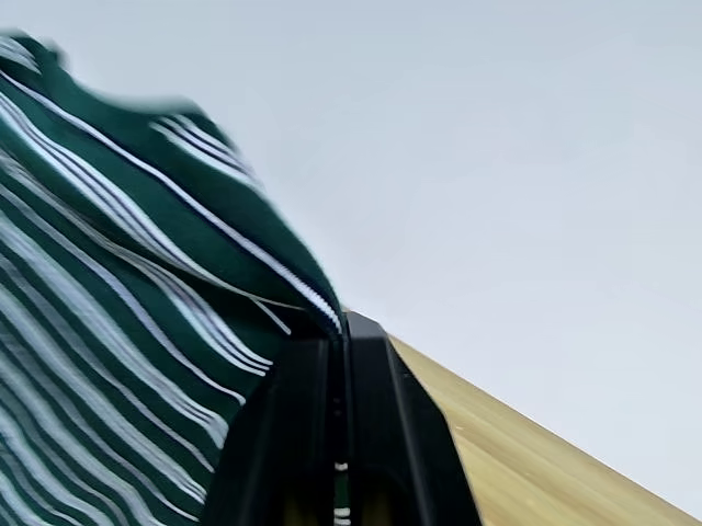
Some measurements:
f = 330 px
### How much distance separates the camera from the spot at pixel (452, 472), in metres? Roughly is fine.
0.06

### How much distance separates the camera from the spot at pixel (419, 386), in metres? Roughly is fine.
0.07

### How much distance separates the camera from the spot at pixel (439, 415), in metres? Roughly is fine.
0.07

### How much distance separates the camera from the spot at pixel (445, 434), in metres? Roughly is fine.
0.06

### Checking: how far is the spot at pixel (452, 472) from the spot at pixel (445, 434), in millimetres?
7

